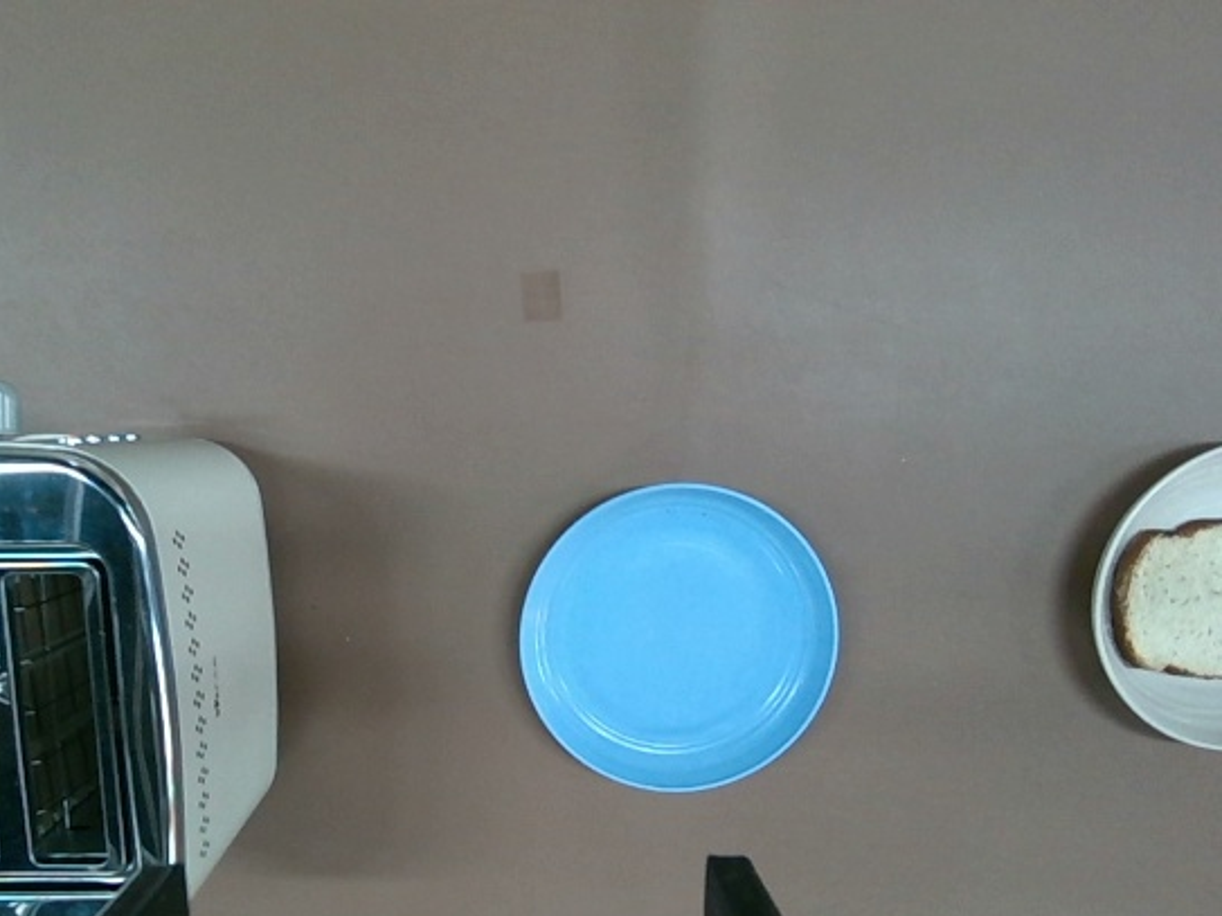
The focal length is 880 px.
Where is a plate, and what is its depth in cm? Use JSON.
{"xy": [678, 613], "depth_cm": 55.7}
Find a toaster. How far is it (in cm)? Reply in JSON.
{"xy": [104, 557], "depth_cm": 37.9}
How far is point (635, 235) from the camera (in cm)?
52.8
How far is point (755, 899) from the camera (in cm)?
13.1
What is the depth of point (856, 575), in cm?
55.8
